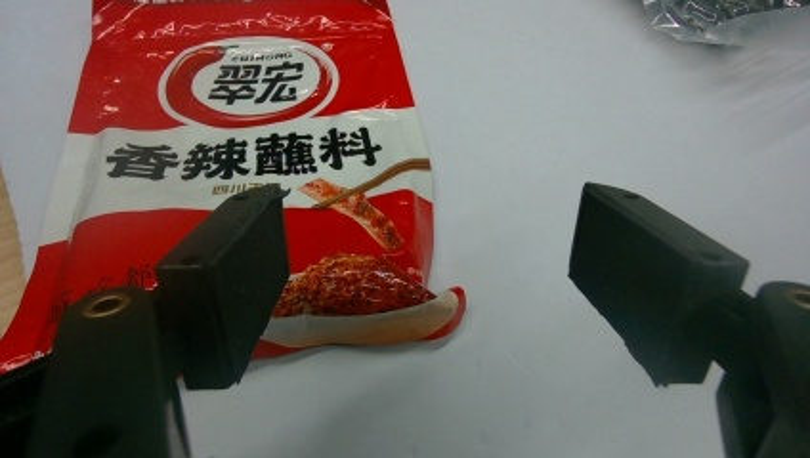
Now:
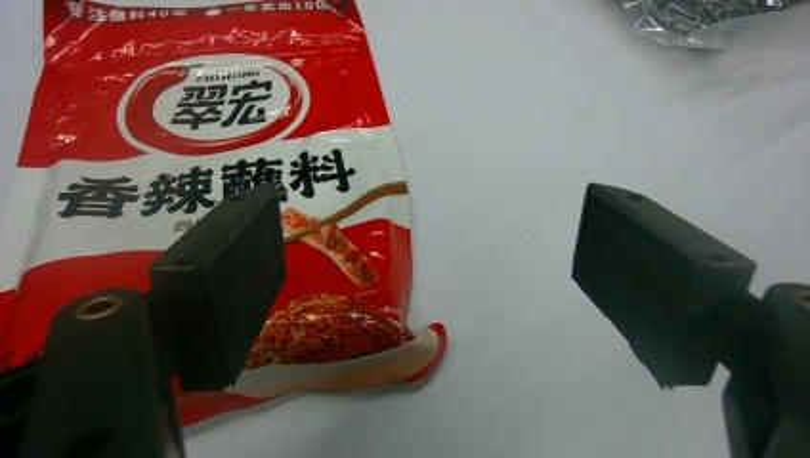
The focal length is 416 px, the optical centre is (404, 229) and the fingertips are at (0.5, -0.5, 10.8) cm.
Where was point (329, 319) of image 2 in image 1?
[358, 274]
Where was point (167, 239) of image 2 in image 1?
[206, 200]
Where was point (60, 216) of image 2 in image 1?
[108, 176]
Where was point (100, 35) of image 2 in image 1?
[143, 16]
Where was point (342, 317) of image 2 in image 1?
[370, 274]
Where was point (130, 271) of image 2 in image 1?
[172, 229]
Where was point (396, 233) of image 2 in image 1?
[419, 204]
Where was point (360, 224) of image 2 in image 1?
[386, 194]
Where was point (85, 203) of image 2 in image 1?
[130, 166]
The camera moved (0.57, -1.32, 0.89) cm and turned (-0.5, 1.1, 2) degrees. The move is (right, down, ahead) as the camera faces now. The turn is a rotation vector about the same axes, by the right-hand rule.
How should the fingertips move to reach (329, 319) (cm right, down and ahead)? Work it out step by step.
In image 1: (358, 274)
Lens distortion: small
Without the rotation = (358, 274) rotated by (0.5, -1.1, -2) degrees = (351, 272)
Parallax in y = 272 − 319 = -47 px
Pixels from centre = 272 − 229 = 43 px
Depth = (focal length × move down − pixels from centre × move ahead) / parallax = (416 × (-1.32) − 43 × 0.89) / (-47) = (-549.12 − 38.27) / (-47) = -587.39 / (-47) = 12.5 cm
Right of the camera = (x − centre x) × depth / focal length = (329 − 404) × 12.5 / 416 = -2.3 cm
Down from the camera = (y − centre y) × depth / focal length = (319 − 229) × 12.5 / 416 = 2.7 cm
From the fingertips = (right, down, depth) − fingertips = (-2.3, 2.7, 12.5) − (0.5, -0.5, 10.8) = (-2.8, 3.2, 1.7) cm
If I closed now, would that point be between the fingertips? no
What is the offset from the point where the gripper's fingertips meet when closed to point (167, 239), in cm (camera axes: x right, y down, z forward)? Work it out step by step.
In image 1: (206, 200)
Lens distortion: small
Without the rotation = (206, 200) rotated by (0.5, -1.1, -2) degrees = (195, 203)
Parallax in y = 203 − 239 = -36 px
Pixels from centre = 203 − 229 = -26 px
Depth = (focal length × move down − pixels from centre × move ahead) / parallax = (416 × (-1.32) − (-26) × 0.89) / (-36) = (-549.12 − (-23.14)) / (-36) = -525.98 / (-36) = 14.6 cm
Right of the camera = (x − centre x) × depth / focal length = (167 − 404) × 14.6 / 416 = -8.3 cm
Down from the camera = (y − centre y) × depth / focal length = (239 − 229) × 14.6 / 416 = 0.4 cm
From the fingertips = (right, down, depth) − fingertips = (-8.3, 0.4, 14.6) − (0.5, -0.5, 10.8) = (-8.8, 0.9, 3.8) cm
If I closed now, would that point be between the fingertips? no
